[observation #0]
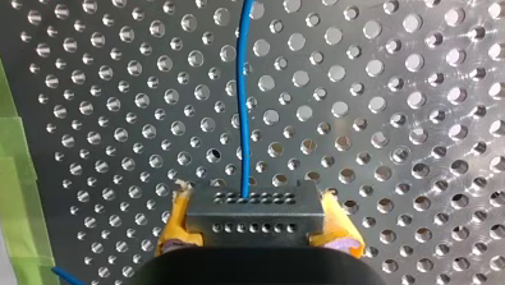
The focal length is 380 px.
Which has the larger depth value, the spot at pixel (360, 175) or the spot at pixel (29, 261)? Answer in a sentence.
It's the spot at pixel (29, 261).

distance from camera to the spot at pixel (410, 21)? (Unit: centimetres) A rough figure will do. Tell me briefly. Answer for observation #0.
About 20 cm.

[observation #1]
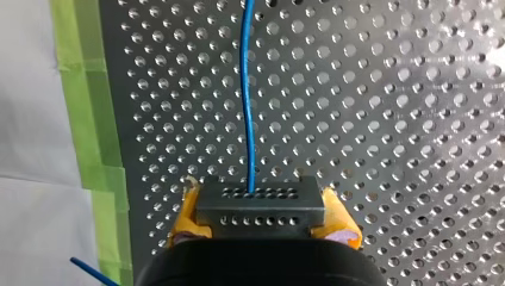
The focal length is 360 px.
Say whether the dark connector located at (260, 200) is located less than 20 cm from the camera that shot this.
Yes.

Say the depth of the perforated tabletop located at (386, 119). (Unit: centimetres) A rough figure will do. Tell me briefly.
Somewhere near 28 cm.

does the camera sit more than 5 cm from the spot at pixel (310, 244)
Yes.

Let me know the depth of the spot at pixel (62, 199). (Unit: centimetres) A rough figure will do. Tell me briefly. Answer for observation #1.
38 cm, roughly.

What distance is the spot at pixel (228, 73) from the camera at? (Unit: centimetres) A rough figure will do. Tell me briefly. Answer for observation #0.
Close to 23 cm.

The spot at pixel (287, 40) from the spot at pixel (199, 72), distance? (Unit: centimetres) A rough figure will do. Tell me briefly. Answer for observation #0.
~5 cm

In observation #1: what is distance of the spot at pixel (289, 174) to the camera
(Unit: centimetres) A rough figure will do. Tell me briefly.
Looks like 31 cm.

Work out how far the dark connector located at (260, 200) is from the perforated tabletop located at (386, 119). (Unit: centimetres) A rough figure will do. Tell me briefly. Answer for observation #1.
~20 cm

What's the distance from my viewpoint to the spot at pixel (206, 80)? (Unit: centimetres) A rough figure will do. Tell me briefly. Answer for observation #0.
Maybe 23 cm.

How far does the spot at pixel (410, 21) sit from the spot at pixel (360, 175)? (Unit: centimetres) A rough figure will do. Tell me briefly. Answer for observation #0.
Around 9 cm.

